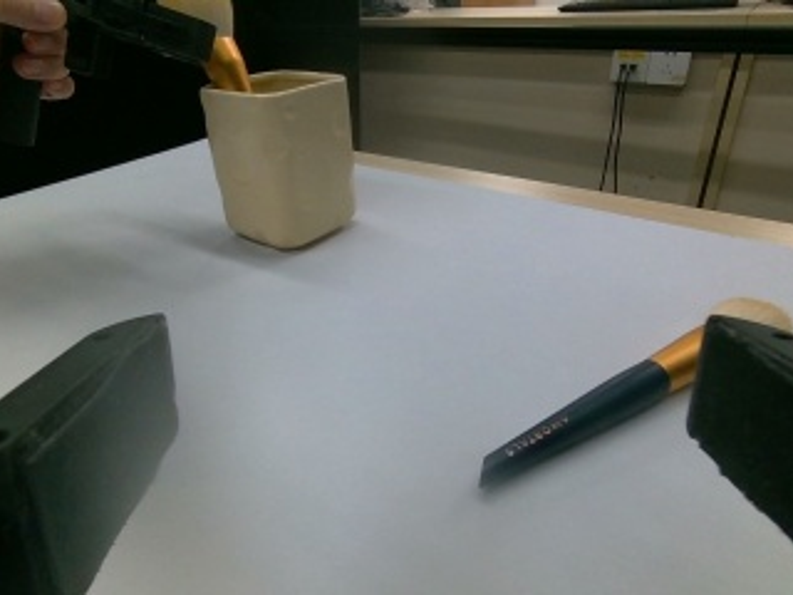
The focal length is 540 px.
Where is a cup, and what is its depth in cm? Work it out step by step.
Position in the image: (281, 154)
Endpoints: (215, 171), (350, 148)
Span in pixels = sqrt((350 - 215)^2 + (171 - 148)^2) = 137 px
Actual span ≈ 9.6 cm
Depth = focal length * actual span / span in pixels = 540 * 9.6 / 137 = 37.8 cm
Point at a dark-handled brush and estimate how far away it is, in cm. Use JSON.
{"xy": [625, 397], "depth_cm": 22.0}
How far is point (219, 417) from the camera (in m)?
0.240
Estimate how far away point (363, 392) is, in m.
0.250
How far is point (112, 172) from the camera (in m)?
0.589
